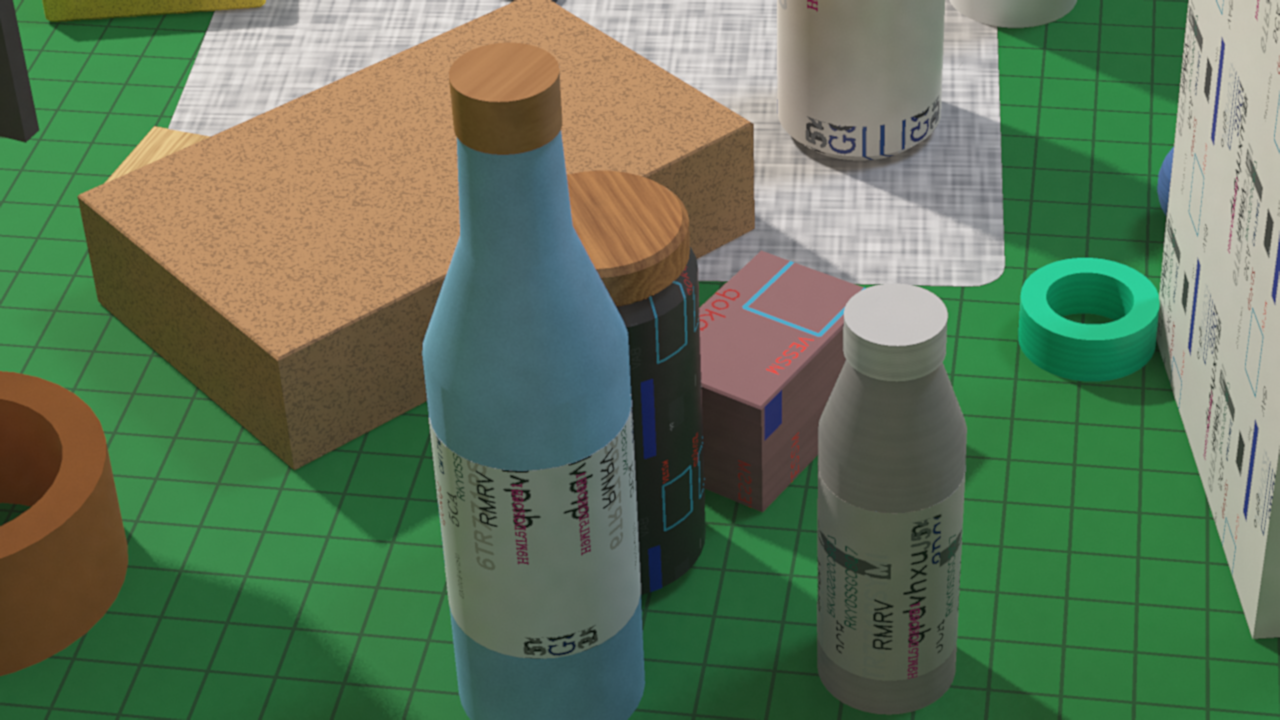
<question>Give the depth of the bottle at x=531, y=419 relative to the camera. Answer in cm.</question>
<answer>77.8 centimetres</answer>
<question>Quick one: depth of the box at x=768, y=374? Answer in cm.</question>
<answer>92.9 centimetres</answer>
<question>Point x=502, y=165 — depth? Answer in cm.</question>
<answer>74.3 centimetres</answer>
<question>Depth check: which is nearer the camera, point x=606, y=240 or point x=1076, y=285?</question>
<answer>Point x=606, y=240</answer>
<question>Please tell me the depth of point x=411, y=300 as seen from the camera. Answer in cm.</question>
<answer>96.9 centimetres</answer>
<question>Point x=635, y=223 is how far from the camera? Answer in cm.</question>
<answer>84.6 centimetres</answer>
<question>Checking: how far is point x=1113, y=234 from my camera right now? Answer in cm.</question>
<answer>106.6 centimetres</answer>
